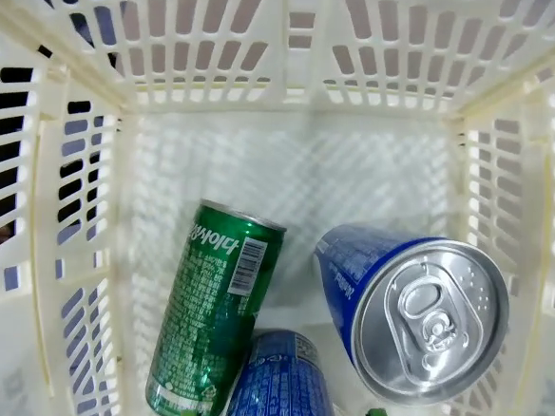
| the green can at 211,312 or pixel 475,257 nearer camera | pixel 475,257 |
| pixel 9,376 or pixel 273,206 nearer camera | pixel 9,376 |
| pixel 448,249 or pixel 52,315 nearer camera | pixel 448,249 |
